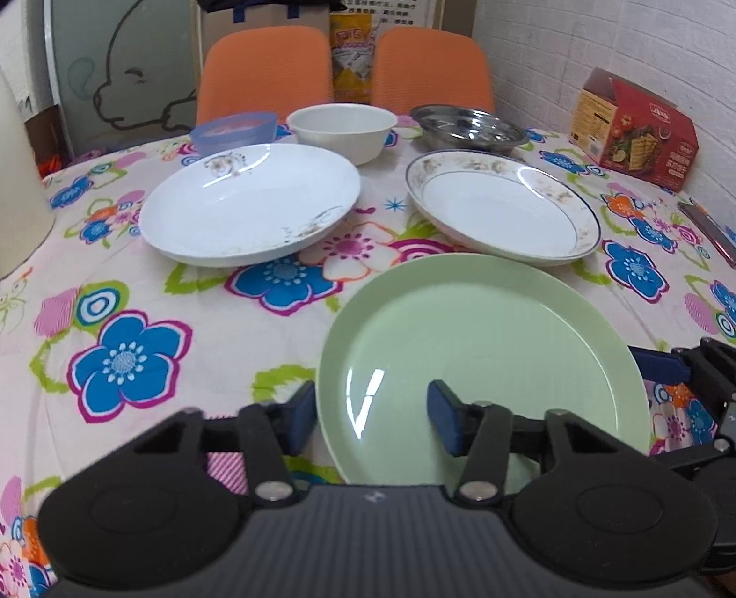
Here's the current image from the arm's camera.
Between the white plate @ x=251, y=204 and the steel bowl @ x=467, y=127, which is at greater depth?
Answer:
the steel bowl
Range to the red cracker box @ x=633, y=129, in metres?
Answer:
0.388 metres
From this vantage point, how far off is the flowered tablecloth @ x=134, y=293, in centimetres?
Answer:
20.9 centimetres
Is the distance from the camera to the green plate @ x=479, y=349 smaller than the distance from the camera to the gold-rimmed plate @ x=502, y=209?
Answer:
yes
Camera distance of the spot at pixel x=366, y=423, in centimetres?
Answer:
15.7 centimetres
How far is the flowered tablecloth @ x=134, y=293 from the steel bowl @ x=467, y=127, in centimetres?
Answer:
41.1 centimetres
